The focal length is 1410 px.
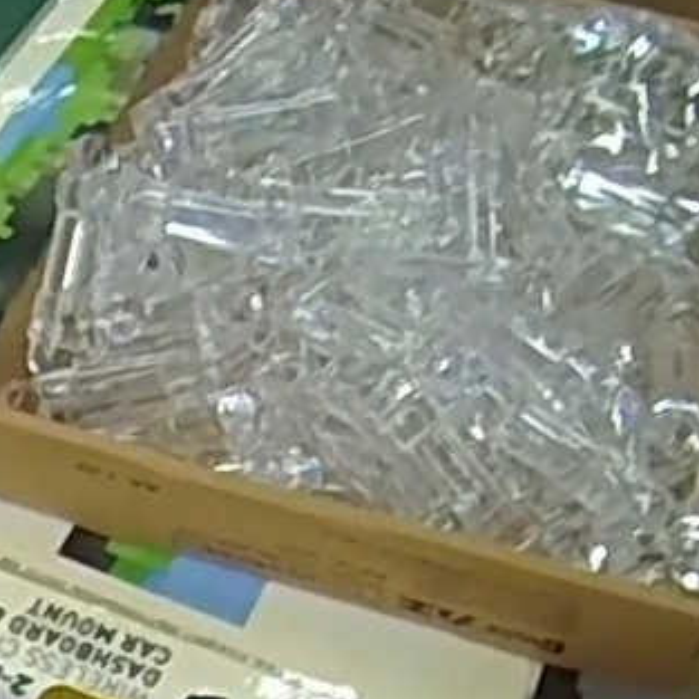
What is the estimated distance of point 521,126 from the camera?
0.584 m

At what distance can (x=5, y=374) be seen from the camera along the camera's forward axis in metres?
0.524

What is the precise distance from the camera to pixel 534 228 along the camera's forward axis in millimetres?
574

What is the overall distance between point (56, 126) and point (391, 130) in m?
0.175

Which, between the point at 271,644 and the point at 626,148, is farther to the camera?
the point at 626,148

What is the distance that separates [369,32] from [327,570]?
0.247 meters

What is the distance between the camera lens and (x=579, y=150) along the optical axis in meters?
0.573

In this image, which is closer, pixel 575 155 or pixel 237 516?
pixel 237 516

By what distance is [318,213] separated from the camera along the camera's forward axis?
1.791 ft

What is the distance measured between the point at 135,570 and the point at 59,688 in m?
0.055

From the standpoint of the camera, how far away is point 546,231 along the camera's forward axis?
0.569 m

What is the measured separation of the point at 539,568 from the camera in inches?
18.61

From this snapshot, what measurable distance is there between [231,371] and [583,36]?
0.198 meters

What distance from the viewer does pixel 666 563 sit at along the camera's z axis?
0.494 m

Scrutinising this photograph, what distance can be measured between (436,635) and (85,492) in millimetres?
138

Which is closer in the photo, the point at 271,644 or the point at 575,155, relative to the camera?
the point at 271,644

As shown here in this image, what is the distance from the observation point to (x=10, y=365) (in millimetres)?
528

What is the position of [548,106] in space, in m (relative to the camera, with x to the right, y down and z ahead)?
(0.081, -0.099, 0.583)

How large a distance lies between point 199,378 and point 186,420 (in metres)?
0.022

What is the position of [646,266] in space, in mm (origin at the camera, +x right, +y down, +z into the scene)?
(120, -33, 576)

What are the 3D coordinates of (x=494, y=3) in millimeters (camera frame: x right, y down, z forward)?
(61, -146, 608)
